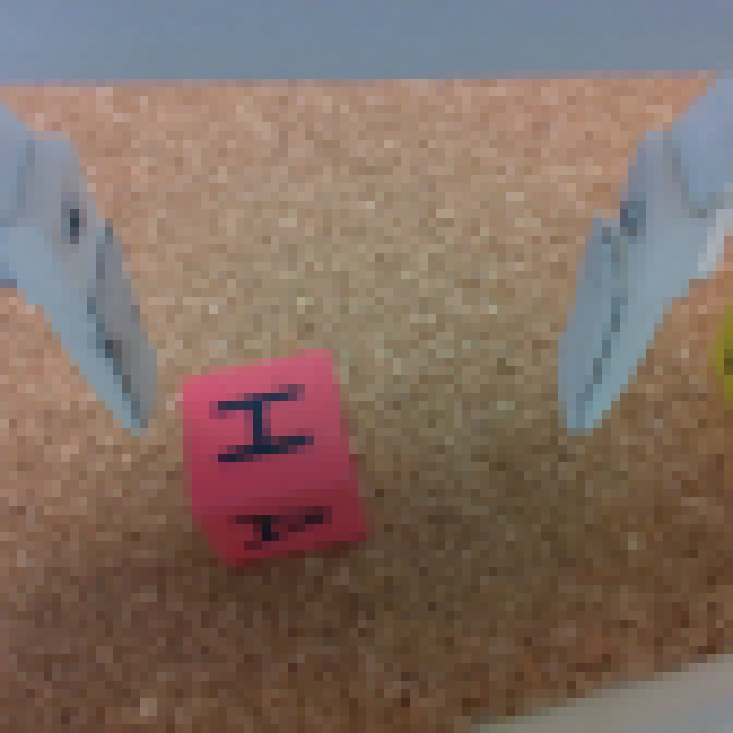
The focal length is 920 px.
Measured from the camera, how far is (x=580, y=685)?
19.6cm

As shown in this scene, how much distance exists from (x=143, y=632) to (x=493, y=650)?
0.078 meters

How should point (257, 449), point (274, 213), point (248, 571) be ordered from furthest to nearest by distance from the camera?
point (274, 213) > point (248, 571) > point (257, 449)

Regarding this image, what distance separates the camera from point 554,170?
278 millimetres

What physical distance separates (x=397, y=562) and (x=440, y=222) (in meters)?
0.105

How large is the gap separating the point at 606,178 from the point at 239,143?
0.374 ft

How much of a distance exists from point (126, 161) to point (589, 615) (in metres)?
0.195

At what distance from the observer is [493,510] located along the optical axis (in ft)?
0.718

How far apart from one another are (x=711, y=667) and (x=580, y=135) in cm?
16.2

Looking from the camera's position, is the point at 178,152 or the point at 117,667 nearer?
the point at 117,667

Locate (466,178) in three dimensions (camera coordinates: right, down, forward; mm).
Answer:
(28, -57, 278)

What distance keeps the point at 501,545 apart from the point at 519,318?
0.066 metres

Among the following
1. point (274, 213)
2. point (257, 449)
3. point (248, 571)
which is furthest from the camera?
point (274, 213)

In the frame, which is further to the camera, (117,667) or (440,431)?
(440,431)

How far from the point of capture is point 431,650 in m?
0.202

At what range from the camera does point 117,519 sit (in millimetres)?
224

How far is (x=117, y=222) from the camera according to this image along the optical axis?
0.278 meters

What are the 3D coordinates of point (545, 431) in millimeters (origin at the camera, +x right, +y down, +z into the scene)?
(42, 16, 229)

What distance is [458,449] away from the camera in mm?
228

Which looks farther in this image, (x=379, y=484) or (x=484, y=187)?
(x=484, y=187)

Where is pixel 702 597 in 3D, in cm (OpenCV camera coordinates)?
(7.2, 5.1, 20.5)

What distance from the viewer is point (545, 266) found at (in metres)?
0.258

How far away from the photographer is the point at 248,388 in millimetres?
201
